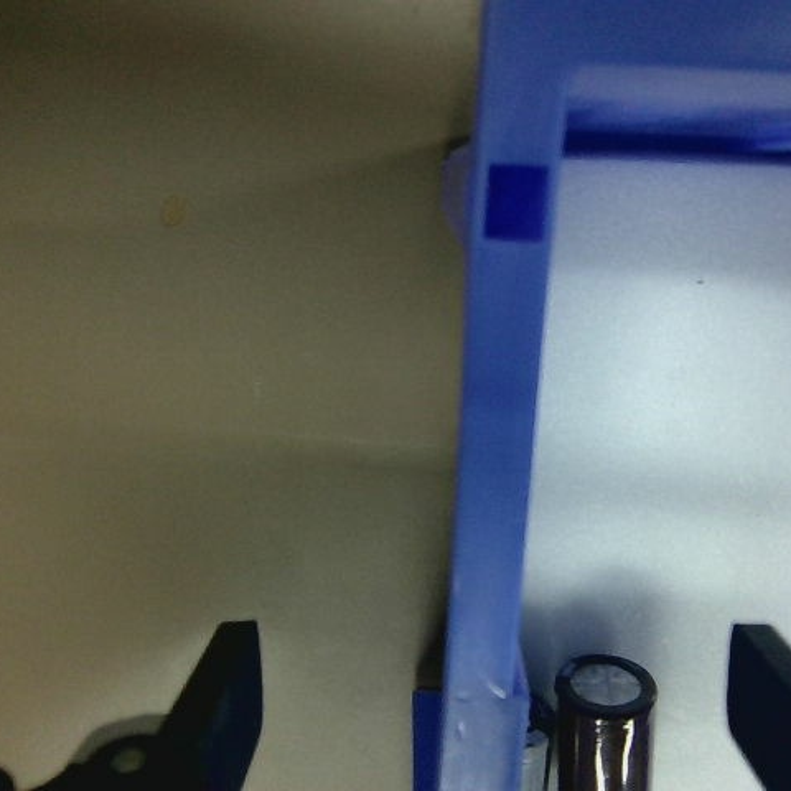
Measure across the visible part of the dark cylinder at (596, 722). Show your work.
True span ≈ 2.7 cm
Edges: (556, 722), (650, 722)
Span in the image = 650 - 556 = 94 px
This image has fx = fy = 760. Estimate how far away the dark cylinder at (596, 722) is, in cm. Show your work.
Depth = focal length × true span / span in the image = 760 × 2.7 / 94 = 21.8 cm
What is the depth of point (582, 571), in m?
0.24
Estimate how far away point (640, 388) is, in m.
0.23
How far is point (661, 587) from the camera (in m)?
0.24
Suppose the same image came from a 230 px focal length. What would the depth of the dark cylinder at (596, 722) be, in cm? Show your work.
Depth = focal length × true span / span in the image = 230 × 2.7 / 94 = 6.6 cm
